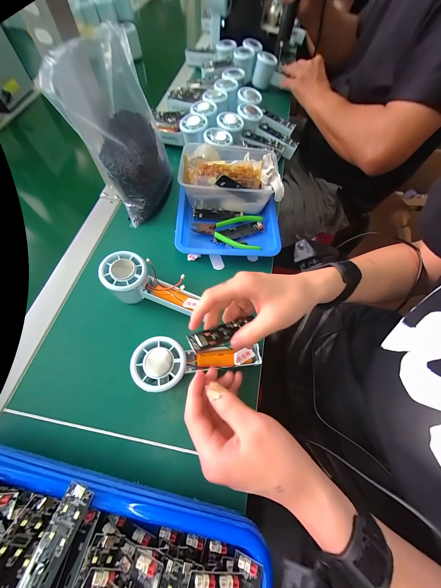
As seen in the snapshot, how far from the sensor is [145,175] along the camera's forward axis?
1.080 feet

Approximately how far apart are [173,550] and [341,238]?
3.795 ft

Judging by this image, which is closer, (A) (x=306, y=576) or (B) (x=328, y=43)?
(A) (x=306, y=576)

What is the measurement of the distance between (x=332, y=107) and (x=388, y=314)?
1.600 ft

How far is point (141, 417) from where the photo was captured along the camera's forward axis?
0.259 m

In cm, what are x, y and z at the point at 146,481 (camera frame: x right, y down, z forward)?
(-7.6, 19.3, 21.4)

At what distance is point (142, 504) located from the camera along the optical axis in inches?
7.19

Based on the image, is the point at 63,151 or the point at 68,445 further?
the point at 63,151

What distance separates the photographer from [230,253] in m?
0.334

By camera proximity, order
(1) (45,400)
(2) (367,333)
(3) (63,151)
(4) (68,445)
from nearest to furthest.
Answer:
(4) (68,445) < (1) (45,400) < (2) (367,333) < (3) (63,151)

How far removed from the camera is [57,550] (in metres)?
0.160

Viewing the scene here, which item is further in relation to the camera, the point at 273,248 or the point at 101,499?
the point at 273,248

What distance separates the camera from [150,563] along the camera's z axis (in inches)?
6.18

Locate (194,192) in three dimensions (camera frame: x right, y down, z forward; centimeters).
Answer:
(-4.4, -16.9, 34.6)

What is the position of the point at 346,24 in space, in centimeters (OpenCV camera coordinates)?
(44.0, -93.8, 72.6)

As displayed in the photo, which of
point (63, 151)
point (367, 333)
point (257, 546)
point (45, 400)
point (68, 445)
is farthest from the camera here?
point (63, 151)

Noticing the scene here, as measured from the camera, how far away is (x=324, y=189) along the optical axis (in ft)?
2.064

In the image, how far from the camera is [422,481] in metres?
0.211

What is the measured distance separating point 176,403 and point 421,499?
0.270 metres

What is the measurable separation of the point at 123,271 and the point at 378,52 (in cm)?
70.1

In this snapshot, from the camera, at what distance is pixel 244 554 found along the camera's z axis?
6.93 inches

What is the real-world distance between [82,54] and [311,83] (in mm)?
548
